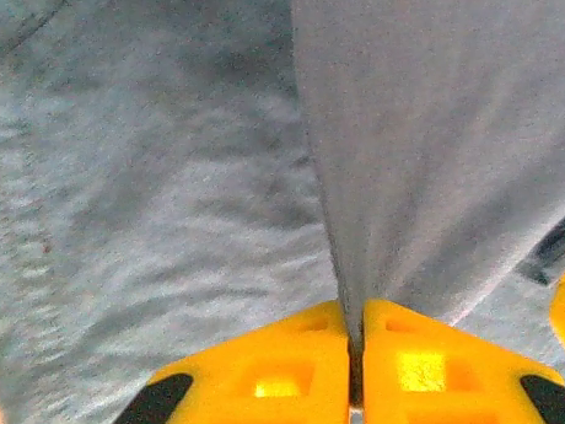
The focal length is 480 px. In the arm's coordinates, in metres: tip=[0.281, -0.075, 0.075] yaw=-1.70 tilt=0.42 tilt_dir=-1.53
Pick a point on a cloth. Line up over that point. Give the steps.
Cloth: pixel (512, 19)
Where the gripper would land: (270, 190)
Offset right in the picture ≈ 0.085 m
Offset up in the picture ≈ 0.047 m
Picture right, in the arm's axes = (cos(yaw), sin(yaw)) = (cos(-1.70), sin(-1.70)) = (-0.129, -0.992)
Picture up, in the arm's axes = (-sin(yaw), cos(yaw)) = (0.992, -0.129)
Move = offset right × picture right + offset up × picture up = 0.085 × (-0.129, -0.992) + 0.047 × (0.992, -0.129) = (0.036, -0.090) m
Target = tip + move = (0.281, -0.075) + (0.036, -0.090) = (0.317, -0.165) m
Distance to move = √(0.036² + (-0.090)²) = 0.097 m
Lined up already (within 0.02 m)? 0.097 ≥ 0.02, so no
